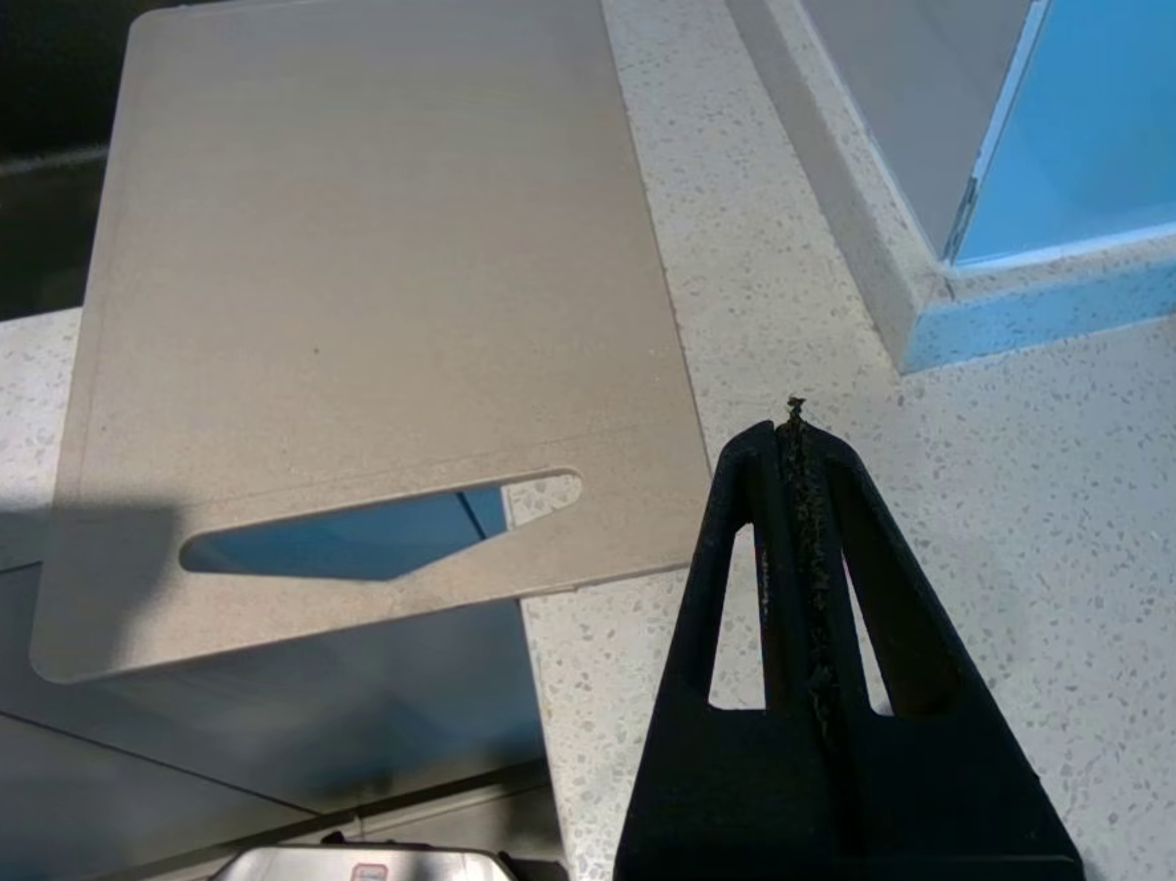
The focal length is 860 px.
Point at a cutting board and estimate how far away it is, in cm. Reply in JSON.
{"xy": [380, 333], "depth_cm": 36.7}
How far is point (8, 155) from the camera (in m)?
0.71
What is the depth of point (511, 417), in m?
0.35
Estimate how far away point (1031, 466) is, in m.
0.34
